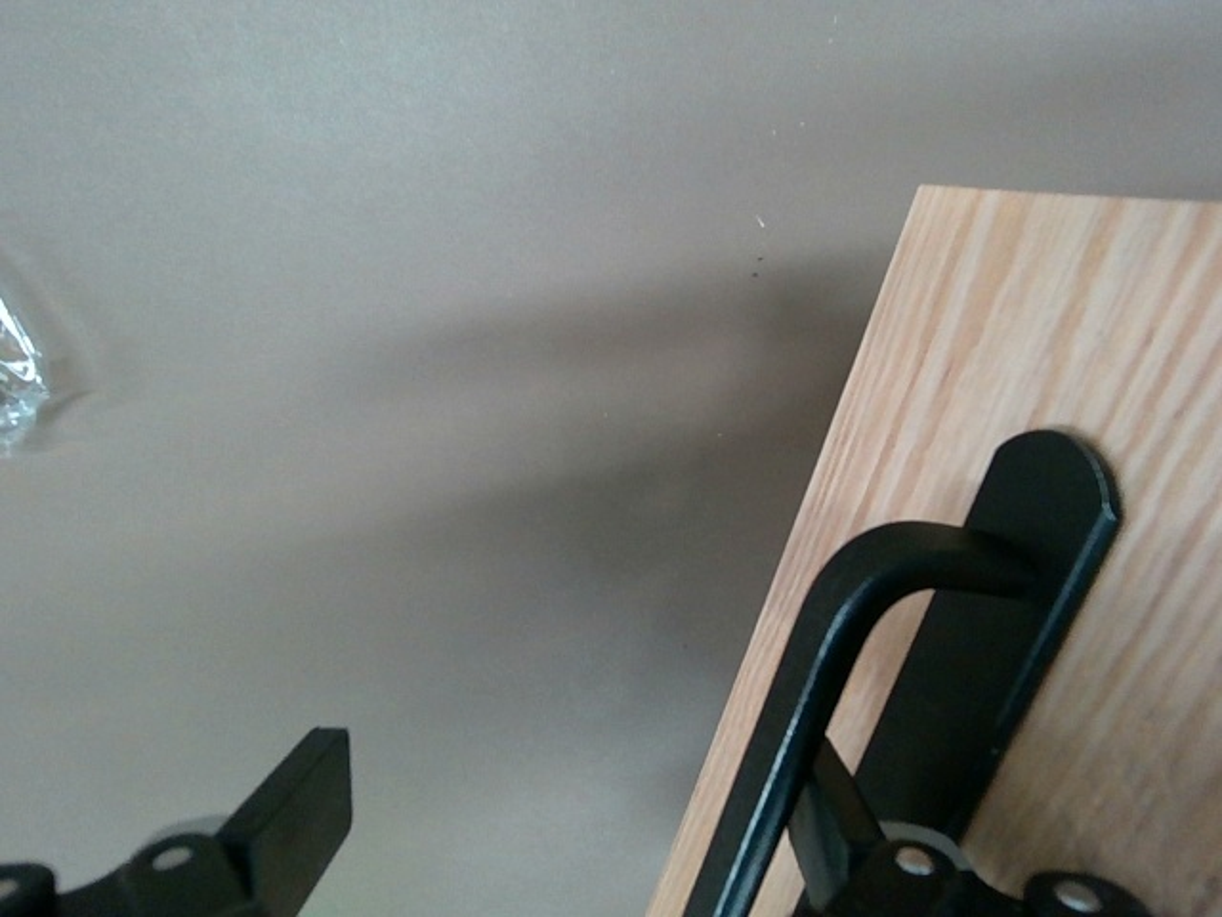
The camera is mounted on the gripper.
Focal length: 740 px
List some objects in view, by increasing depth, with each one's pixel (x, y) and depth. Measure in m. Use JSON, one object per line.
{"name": "wooden board with handle", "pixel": [997, 316], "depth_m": 0.149}
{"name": "clear plastic wrapper", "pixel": [23, 388], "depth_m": 0.310}

